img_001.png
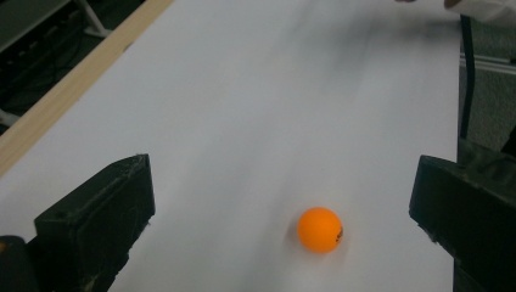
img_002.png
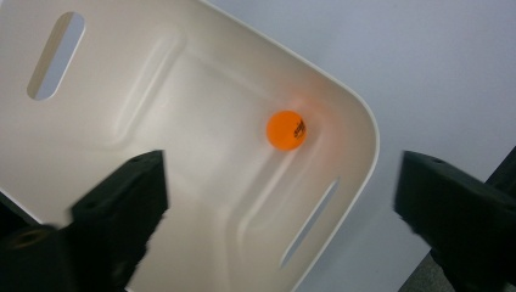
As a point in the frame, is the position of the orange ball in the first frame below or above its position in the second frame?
below
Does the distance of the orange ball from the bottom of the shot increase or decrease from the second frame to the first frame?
decrease
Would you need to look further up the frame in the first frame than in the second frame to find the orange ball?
no
